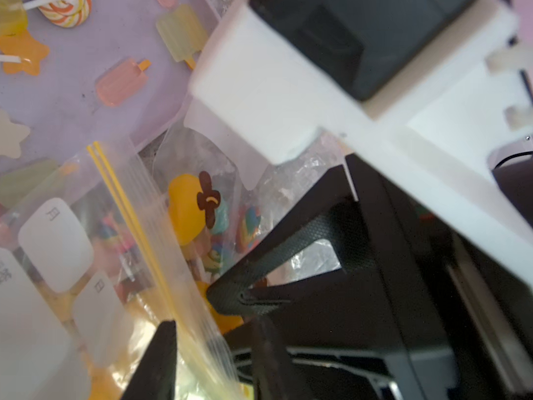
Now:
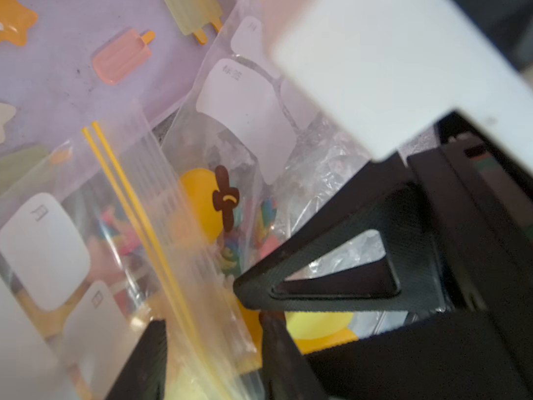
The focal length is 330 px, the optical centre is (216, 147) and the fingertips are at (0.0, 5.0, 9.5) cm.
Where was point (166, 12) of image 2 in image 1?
[160, 42]
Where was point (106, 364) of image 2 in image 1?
[108, 341]
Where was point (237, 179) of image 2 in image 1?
[219, 185]
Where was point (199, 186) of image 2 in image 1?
[186, 190]
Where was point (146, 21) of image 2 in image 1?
[143, 50]
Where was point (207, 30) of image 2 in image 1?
[197, 57]
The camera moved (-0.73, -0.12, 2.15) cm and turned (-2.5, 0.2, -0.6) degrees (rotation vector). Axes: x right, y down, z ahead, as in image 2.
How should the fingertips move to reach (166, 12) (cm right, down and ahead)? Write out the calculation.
Same point in image 1: (160, 42)
Lens distortion: small
With the camera's turn undone = (160, 42) rotated by (2.5, -0.2, 0.6) degrees = (159, 25)
Disparity in y = 25 - 12 = 13 px
Pixels from centre = 25 - 147 = -122 px
Depth = (focal length * move down - pixels from centre * move ahead) / disparity = (330 * (-0.12) - (-122) * 2.15) / 13 = (-39.6 - (-262.3)) / 13 = 222.7 / 13 = 17.1 cm
Right of the camera ~ -2.6 cm
Down from the camera ~ -6.5 cm
From the fingertips = (right, down, depth) - fingertips = (-2.6, -6.5, 17.1) - (0.0, 5.0, 9.5) = (-2.6, -11.5, 7.6) cm
Between the fingers? no
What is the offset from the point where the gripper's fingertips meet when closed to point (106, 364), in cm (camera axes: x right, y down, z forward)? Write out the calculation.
Same point in image 1: (108, 341)
Lens distortion: small
With the camera's turn undone = (108, 341) rotated by (2.5, -0.2, 0.6) degrees = (107, 321)
Disparity in y = 321 - 364 = -43 px
Pixels from centre = 321 - 147 = 174 px
Depth = (focal length * move down - pixels from centre * move ahead) / disparity = (330 * (-0.12) - 174 * 2.15) / (-43) = (-39.6 - 374.1) / (-43) = -413.7 / (-43) = 9.6 cm
Right of the camera ~ -3.2 cm
Down from the camera ~ 5.9 cm
From the fingertips = (right, down, depth) - fingertips = (-3.2, 5.9, 9.6) - (0.0, 5.0, 9.5) = (-3.2, 0.9, 0.1) cm
Between the fingers? maybe
